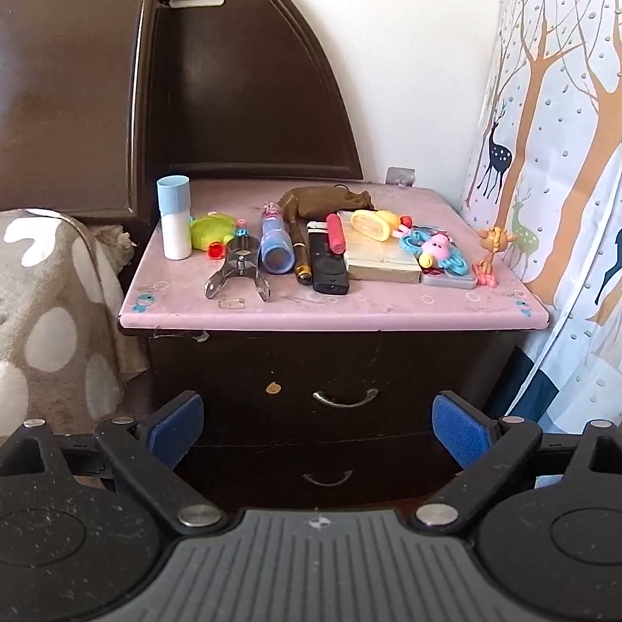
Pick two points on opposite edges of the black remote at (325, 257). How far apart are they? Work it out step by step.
True span ≈ 3.9 cm
Endpoints: (309, 259), (344, 256)
Span in the image = √((344 − 309)² + (259 − 256)²) = 35 px
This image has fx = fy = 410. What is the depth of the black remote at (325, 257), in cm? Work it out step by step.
Depth = focal length × true span / span in the image = 410 × 3.9 / 35 = 45.7 cm
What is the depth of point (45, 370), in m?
0.301
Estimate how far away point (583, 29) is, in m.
0.306
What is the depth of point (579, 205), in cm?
39.2
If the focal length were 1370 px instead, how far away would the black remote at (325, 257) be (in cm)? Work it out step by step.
Depth = focal length × true span / span in the image = 1370 × 3.9 / 35 = 152.7 cm
